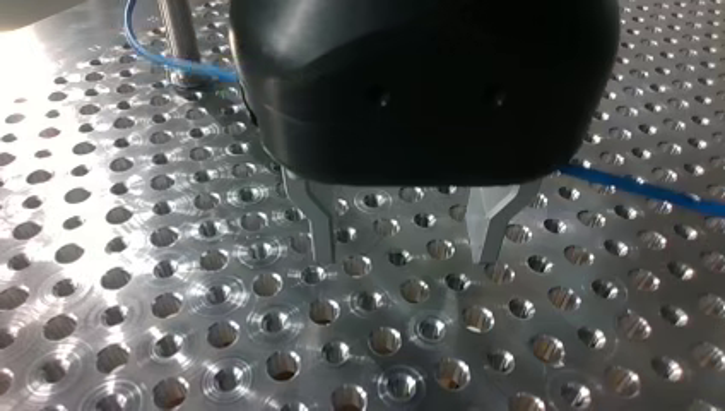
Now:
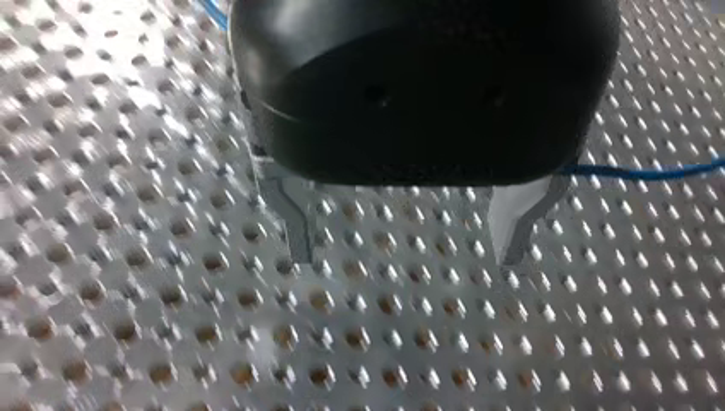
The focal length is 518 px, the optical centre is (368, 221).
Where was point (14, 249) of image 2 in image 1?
out of view
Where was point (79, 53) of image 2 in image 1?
[30, 227]
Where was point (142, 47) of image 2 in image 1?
[117, 195]
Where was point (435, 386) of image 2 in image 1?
out of view
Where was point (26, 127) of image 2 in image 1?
out of view
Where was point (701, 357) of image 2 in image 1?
out of view
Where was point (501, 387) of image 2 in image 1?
out of view
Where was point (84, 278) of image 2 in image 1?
out of view
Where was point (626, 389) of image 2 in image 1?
out of view
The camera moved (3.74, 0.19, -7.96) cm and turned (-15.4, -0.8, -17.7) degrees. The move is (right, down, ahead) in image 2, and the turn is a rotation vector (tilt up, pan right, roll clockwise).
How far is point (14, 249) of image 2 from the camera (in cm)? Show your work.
Match in image 1: out of view, so can't triangulate
Depth by eye ≈ 19.6 cm
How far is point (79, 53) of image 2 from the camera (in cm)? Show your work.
Match in image 1: (30, 227)
Lens distortion: small
Without the rotation = (30, 227) rotated by (15.4, 0.8, 17.7) degrees = (57, -22)
Parallax in y = -22 - 53 = -75 px
Pixels from centre = -22 - 221 = -243 px
Depth = (focal length * move down - pixels from centre * move ahead) / parallax = (518 * 0.19 - (-243) * (-7.96)) / (-75) = (98.42 - 1934.28) / (-75) = -1835.86 / (-75) = 24.5 cm
